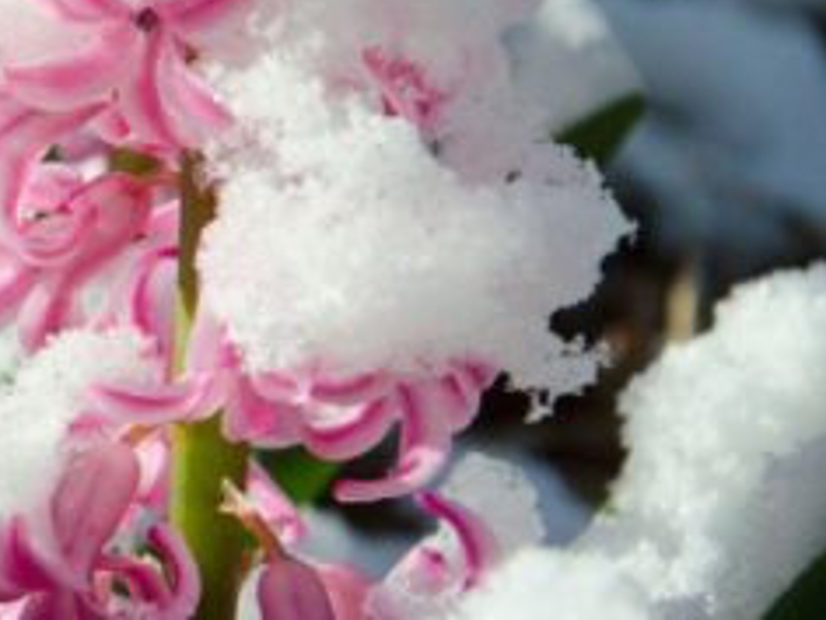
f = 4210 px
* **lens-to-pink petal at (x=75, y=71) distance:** 47 centimetres
